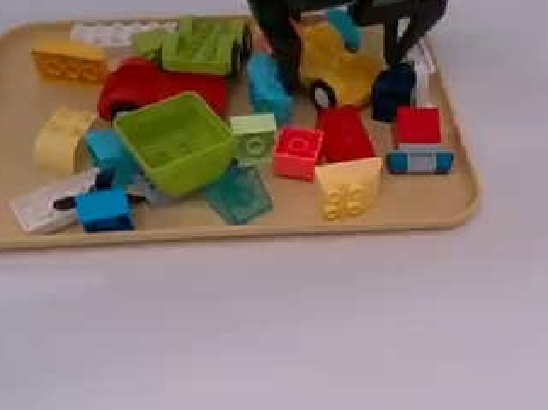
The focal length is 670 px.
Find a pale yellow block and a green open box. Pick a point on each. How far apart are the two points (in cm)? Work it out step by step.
Pale yellow block: at (349, 187), depth ≈ 45.2 cm
Green open box: at (177, 145), depth ≈ 47.5 cm
Offset in the image plane ≈ 12.6 cm
Depth offset = 47.5 - 45.2 = 2.3 cm
Distance = sqrt(offset in the image plane^2 + depth offset^2) = sqrt(12.6^2 + 2.3^2) = 12.8 cm
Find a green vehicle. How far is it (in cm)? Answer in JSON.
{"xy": [201, 46], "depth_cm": 53.6}
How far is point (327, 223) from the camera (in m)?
0.46
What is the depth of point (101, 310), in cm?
41.7
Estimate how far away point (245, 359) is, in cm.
39.8
